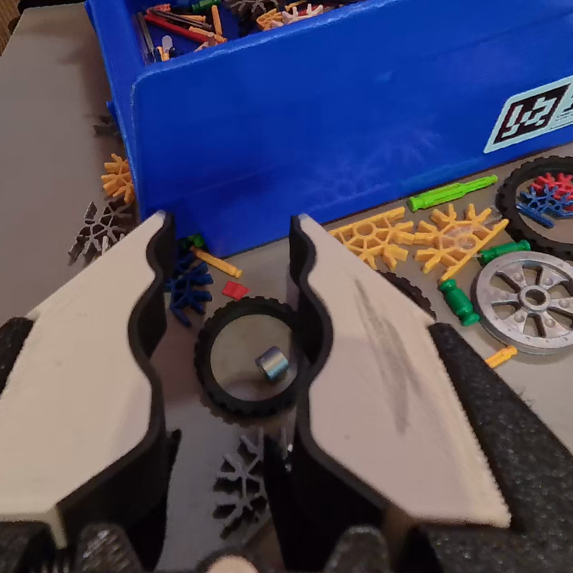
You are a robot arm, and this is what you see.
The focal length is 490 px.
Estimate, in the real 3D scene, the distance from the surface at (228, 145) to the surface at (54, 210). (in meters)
The direct distance between the surface at (228, 145) and the surface at (54, 210) works out to 0.125 meters.
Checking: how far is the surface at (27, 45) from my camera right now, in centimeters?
The depth of the surface at (27, 45) is 28.9 centimeters.
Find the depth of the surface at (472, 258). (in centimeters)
The surface at (472, 258) lies at roughly 20.0 centimeters from the camera.
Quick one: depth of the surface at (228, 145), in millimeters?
The distance from the camera to the surface at (228, 145) is 144 millimeters.
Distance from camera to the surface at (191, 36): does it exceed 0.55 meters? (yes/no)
No.
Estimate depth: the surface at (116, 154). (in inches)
The surface at (116, 154) has a depth from the camera of 9.1 inches.
